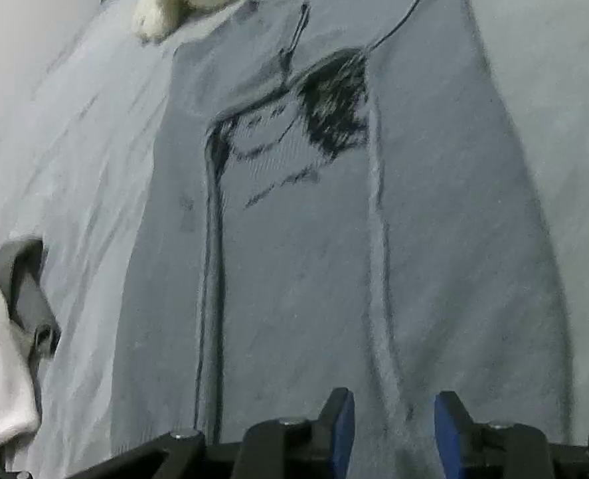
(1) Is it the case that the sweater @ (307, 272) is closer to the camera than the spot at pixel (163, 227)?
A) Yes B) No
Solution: A
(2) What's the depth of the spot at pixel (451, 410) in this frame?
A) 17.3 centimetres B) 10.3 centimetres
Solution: B
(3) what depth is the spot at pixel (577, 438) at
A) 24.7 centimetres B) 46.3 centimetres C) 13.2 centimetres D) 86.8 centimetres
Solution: C
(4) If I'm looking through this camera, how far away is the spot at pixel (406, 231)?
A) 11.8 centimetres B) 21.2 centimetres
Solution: B
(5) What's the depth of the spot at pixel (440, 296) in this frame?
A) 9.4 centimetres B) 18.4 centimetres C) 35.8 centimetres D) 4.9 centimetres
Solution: B
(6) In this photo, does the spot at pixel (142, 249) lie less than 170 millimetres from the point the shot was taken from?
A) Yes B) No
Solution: B
